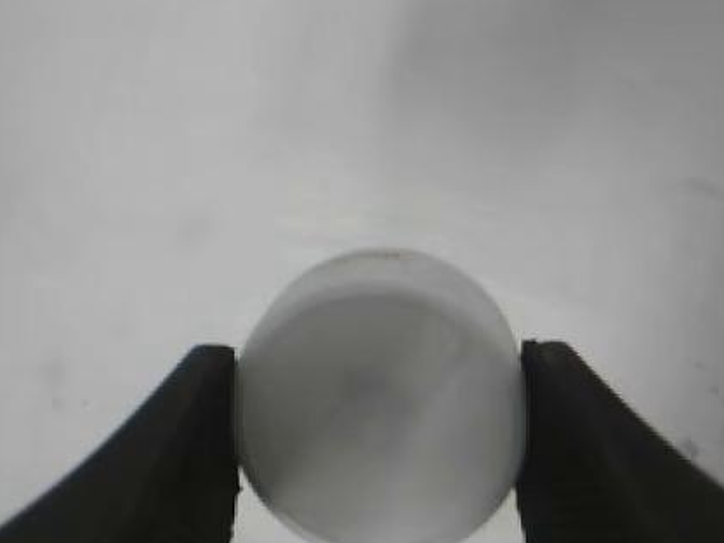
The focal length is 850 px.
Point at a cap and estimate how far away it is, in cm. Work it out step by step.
Location: (382, 403)
Edges: (235, 404), (523, 404)
Apparent size = 523 - 235 = 288 px
Actual size ~ 3.6 cm
Distance = focal length * actual size / apparent size = 850 * 3.6 / 288 = 10.6 cm
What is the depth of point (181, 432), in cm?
9.2
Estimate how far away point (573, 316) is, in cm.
19.5
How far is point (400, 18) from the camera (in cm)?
18.6
